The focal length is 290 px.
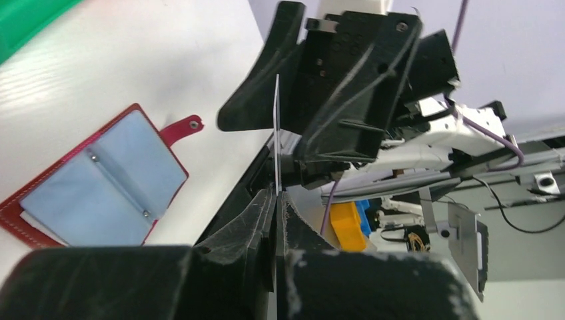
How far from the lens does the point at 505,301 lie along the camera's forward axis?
266.4 cm

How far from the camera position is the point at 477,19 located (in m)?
0.640

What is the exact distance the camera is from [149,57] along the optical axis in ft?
1.112

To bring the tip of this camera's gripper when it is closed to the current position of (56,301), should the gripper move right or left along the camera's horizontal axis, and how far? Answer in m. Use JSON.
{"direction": "left", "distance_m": 0.019}

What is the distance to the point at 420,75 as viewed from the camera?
26.2 cm

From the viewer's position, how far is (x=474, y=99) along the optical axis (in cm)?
73.0

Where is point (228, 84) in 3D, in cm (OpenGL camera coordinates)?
(-10.0, 13.8, -50.2)

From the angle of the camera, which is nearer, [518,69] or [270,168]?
[270,168]

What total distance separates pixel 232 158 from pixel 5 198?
0.294m

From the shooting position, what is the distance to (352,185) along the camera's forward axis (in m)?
0.871

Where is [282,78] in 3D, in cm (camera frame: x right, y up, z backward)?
(-0.3, 6.5, -22.1)

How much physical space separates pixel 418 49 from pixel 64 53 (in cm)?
30.9

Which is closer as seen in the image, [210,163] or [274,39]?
[274,39]

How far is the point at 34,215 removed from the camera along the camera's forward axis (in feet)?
0.655

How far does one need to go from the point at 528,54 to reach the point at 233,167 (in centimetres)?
71.6

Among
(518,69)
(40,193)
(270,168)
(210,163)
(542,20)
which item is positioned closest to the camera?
(40,193)

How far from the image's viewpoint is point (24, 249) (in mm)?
193

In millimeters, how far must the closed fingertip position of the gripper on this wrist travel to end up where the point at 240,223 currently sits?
54

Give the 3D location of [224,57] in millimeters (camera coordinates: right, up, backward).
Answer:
(-109, 187, -509)

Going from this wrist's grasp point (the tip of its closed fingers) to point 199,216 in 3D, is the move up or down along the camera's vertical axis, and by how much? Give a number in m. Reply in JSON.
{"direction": "down", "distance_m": 0.050}

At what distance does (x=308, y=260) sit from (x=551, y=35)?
882 mm

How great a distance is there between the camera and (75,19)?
262 millimetres

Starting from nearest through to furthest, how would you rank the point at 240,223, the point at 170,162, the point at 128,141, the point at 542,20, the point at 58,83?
the point at 240,223 < the point at 58,83 < the point at 128,141 < the point at 170,162 < the point at 542,20

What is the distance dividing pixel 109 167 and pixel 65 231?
64 mm

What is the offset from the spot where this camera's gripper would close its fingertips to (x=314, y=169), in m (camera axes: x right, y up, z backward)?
(0.053, 0.006, -0.344)

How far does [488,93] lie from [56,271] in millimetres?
885

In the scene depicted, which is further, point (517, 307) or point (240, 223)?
point (517, 307)
